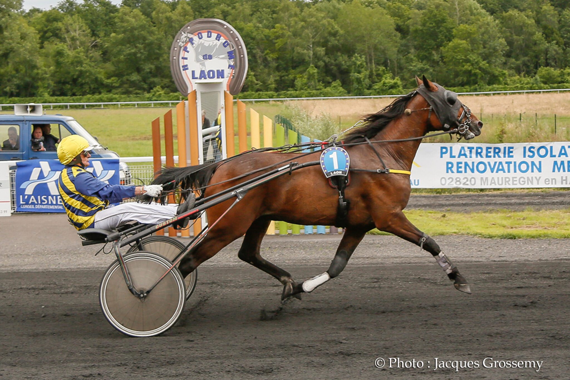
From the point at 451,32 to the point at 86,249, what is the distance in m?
44.6

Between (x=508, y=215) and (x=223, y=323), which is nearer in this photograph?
(x=223, y=323)

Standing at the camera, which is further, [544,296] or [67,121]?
[67,121]

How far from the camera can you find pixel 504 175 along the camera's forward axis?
1090 cm

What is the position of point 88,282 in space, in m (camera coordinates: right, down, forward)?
(-2.10, 0.99, 6.46)

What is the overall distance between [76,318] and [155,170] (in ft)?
12.1

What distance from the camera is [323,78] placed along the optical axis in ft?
145

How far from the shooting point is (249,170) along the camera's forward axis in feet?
17.1

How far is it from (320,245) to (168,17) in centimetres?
4680

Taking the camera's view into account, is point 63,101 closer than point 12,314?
No

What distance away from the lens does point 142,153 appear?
20.0 meters

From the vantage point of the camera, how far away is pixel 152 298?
15.3 ft

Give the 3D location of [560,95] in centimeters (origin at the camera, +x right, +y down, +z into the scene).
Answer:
(1364, -468, 2992)

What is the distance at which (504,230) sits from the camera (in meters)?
9.09

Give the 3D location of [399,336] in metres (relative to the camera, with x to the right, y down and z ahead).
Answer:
(0.85, 1.08, 4.48)

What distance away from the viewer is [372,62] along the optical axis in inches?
1928

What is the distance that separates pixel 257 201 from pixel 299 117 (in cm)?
1306

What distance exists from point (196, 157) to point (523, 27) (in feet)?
166

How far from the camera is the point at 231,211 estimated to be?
16.3 feet

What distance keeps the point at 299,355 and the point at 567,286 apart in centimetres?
307

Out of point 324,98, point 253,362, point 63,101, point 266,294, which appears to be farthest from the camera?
point 63,101

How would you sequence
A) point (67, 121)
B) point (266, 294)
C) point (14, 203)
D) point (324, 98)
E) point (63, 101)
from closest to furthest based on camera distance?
point (266, 294), point (14, 203), point (67, 121), point (324, 98), point (63, 101)

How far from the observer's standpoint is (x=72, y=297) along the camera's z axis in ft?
19.3
